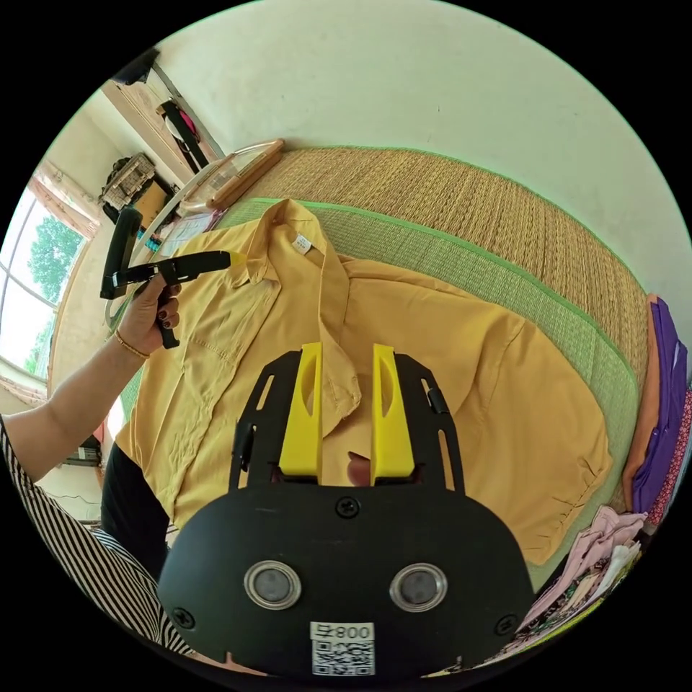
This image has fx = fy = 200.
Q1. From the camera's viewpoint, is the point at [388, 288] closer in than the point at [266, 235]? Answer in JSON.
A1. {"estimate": true}

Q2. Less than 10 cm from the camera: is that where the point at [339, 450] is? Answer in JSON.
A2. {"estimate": false}

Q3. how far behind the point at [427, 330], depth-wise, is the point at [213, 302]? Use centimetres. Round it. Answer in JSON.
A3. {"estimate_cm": 11}

